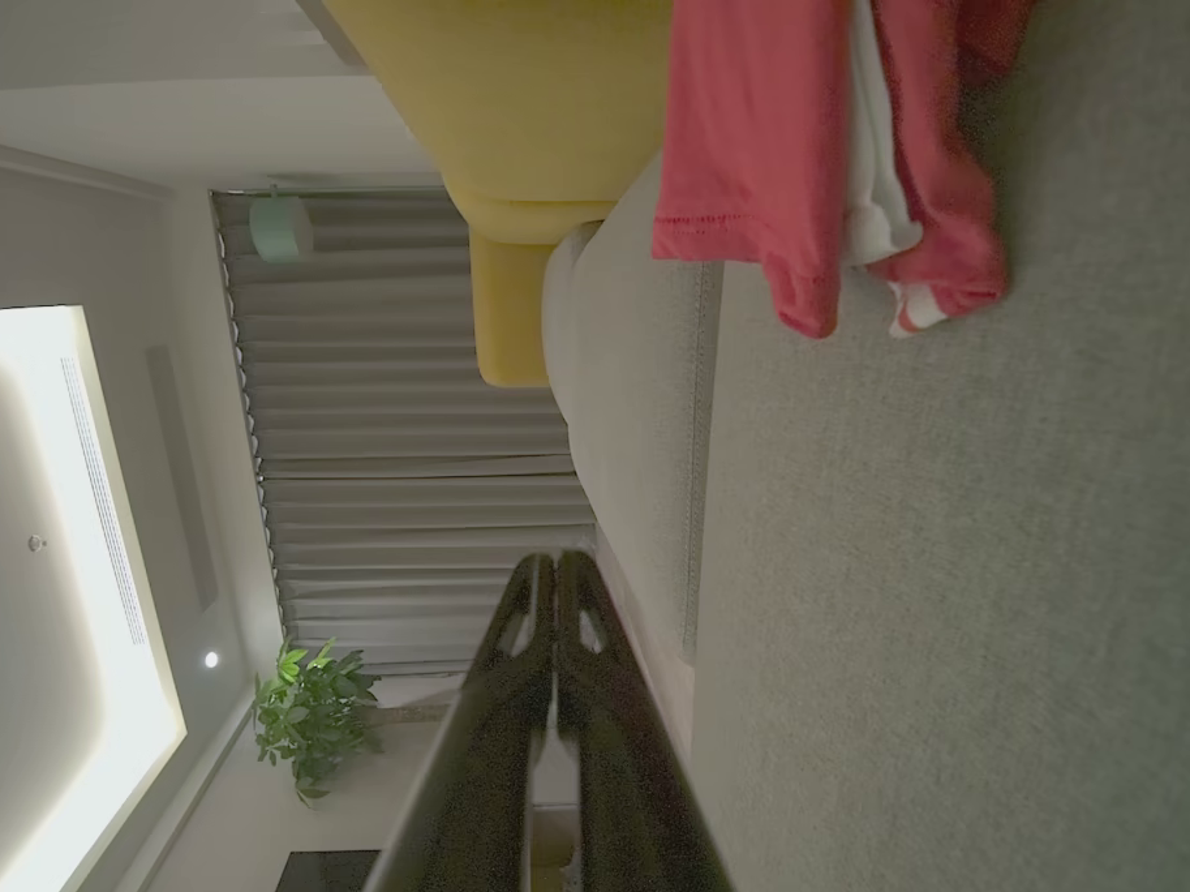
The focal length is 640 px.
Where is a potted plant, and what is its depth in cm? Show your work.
Pixel: (314, 699)
Endpoints: (258, 756), (364, 673)
Apparent size = sqrt((364 - 258)**2 + (756 - 673)**2) = 135 px
True size ~ 66.4 cm
Distance from the camera = focal length * true size / apparent size = 640 * 66.4 / 135 = 314.8 cm
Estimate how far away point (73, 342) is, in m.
2.676
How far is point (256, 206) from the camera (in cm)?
285.8
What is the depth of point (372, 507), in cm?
394.4
